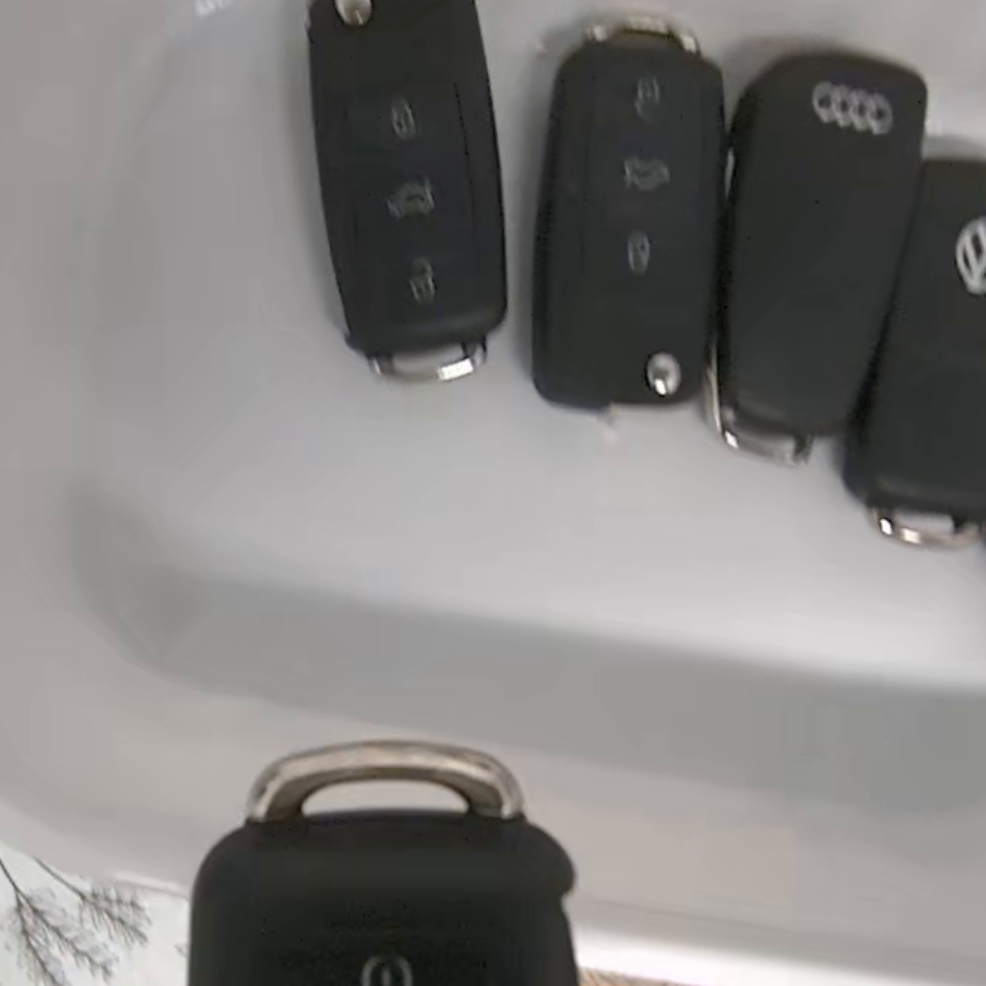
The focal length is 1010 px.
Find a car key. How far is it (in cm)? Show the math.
Position in the image: (410, 192)
Edges: (320, 184), (499, 168)
Apparent size = √((499 − 320)² + (184 − 168)²) = 180 px
True size ≈ 3.3 cm
Distance from the camera = focal length × true size / apparent size = 1010 × 3.3 / 180 = 18.5 cm
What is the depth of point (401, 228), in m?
0.184
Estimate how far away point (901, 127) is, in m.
0.186
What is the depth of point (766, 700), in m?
0.210
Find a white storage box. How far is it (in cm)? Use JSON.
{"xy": [192, 552], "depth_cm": 20.3}
